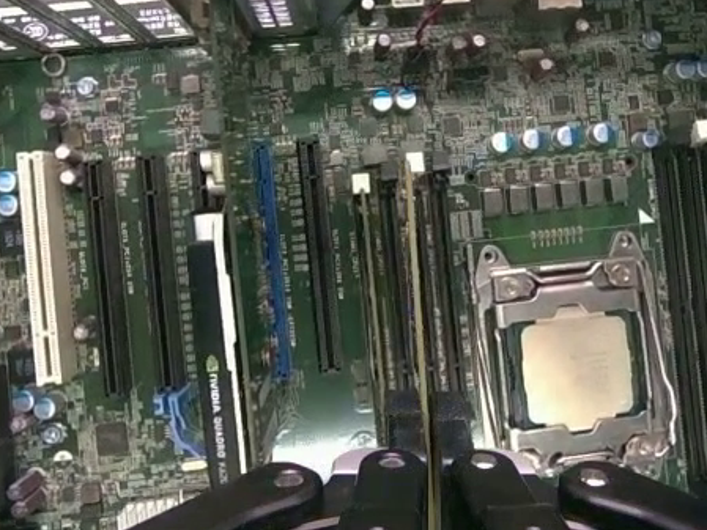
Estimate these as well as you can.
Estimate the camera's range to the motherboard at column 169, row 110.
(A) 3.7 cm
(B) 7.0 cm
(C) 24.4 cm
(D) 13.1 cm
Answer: (C) 24.4 cm
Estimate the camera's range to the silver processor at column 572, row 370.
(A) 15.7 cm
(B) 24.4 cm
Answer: (B) 24.4 cm
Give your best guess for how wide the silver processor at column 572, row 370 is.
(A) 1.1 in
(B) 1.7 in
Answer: (B) 1.7 in
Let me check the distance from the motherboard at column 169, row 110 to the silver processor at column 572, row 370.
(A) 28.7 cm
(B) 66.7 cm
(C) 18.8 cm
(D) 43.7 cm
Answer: (C) 18.8 cm
